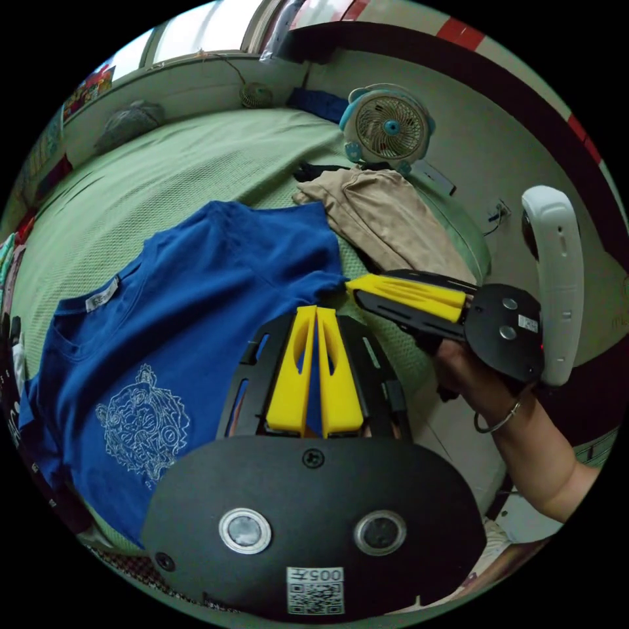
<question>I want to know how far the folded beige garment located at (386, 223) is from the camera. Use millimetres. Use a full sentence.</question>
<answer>Relative to the camera, the folded beige garment located at (386, 223) sits at a depth of 267 mm.</answer>
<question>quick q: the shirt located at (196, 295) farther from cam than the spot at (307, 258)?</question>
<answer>no</answer>
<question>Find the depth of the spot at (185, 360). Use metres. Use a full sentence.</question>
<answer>From the lens, the spot at (185, 360) is about 0.160 m away.</answer>
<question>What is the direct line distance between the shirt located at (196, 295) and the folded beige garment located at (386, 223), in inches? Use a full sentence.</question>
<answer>The 3D distance between the shirt located at (196, 295) and the folded beige garment located at (386, 223) comes to 11.7 in.</answer>
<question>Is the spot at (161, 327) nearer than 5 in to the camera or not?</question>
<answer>no</answer>
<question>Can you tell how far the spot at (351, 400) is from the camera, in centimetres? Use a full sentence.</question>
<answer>Relative to the camera, the spot at (351, 400) sits at a depth of 7.1 cm.</answer>
